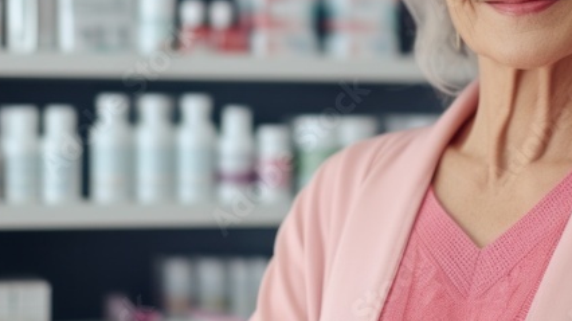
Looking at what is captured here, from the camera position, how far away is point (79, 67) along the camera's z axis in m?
2.50

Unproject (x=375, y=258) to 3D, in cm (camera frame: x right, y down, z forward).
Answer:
(8, 9, 123)

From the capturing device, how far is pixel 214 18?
2559 millimetres

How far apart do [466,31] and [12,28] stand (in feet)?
4.89

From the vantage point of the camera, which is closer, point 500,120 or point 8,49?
point 500,120

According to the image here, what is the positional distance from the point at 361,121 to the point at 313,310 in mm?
1364

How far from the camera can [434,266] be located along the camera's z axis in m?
1.21

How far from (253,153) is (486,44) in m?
1.44

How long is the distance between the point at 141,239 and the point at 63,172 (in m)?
0.46

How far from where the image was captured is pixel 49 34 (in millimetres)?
2527

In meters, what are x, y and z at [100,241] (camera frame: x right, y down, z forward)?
(-0.40, 0.17, 2.91)

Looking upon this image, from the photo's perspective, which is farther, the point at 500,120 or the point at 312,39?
the point at 312,39

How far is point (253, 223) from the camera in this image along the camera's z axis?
2566 mm

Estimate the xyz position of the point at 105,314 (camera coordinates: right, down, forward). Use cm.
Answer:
(-39, 33, 289)

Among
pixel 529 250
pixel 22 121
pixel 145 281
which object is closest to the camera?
pixel 529 250

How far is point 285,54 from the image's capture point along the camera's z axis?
2571mm

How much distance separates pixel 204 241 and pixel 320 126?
1.64 feet

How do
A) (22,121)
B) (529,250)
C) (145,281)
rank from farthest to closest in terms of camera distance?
1. (145,281)
2. (22,121)
3. (529,250)

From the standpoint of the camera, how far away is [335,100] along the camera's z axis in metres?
2.99

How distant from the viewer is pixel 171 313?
2.68 m

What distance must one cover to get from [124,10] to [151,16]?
0.06 m

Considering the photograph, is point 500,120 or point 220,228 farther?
point 220,228

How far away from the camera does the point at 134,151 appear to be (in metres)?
2.56
